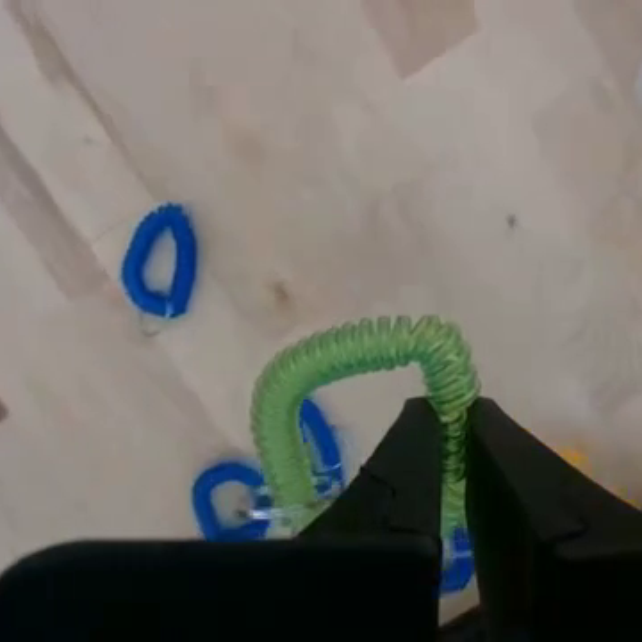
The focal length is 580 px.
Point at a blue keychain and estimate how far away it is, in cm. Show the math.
Position in the image: (168, 222)
Endpoints: (147, 312), (178, 204)
Size in the image = √((178 - 147)² + (312 - 204)²) = 112 px
Real size ≈ 6.0 cm
Depth = focal length × real size / size in the image = 580 × 6.0 / 112 = 31.1 cm
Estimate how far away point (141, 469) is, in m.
0.336
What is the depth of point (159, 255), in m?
0.310
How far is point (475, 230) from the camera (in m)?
0.318
